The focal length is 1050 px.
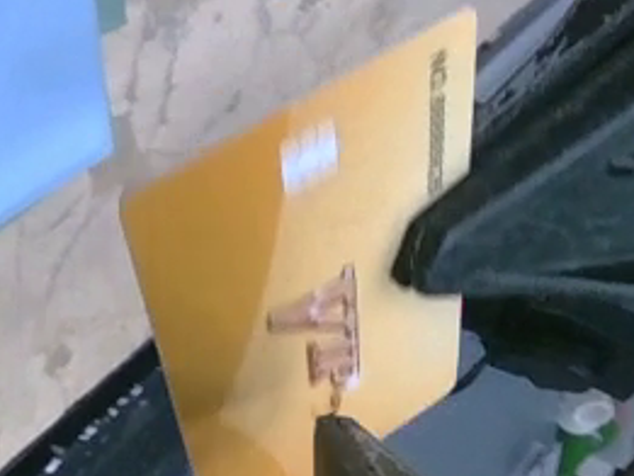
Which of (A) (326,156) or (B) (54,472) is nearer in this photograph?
(A) (326,156)

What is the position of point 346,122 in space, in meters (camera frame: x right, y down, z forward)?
(0.003, -0.015, 0.137)

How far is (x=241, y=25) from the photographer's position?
1.297ft

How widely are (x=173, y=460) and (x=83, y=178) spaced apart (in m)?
0.15

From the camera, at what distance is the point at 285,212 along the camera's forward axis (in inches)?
5.50

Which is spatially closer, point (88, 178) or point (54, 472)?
point (88, 178)

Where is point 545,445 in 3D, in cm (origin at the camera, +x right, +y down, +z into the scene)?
(19.3, 18.0, 93.1)

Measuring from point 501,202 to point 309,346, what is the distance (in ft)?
0.12

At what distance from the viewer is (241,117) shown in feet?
1.36

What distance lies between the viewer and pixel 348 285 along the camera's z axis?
0.514ft

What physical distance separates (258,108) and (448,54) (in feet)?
0.94

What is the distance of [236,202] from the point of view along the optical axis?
0.13 metres

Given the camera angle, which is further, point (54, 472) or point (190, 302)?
point (54, 472)

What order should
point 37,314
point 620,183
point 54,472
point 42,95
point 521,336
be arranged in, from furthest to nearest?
1. point 521,336
2. point 54,472
3. point 37,314
4. point 42,95
5. point 620,183

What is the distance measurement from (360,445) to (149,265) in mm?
34

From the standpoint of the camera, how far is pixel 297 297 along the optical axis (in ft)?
0.50

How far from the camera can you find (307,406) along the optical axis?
16.8cm

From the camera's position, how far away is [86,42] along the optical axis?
308mm

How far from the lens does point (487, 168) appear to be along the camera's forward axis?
15.8cm

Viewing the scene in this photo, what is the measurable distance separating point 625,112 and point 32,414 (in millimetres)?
257

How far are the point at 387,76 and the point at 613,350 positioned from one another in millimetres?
340

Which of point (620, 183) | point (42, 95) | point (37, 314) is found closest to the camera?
point (620, 183)

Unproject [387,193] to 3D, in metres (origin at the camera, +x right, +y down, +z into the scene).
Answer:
(0.009, -0.006, 0.150)
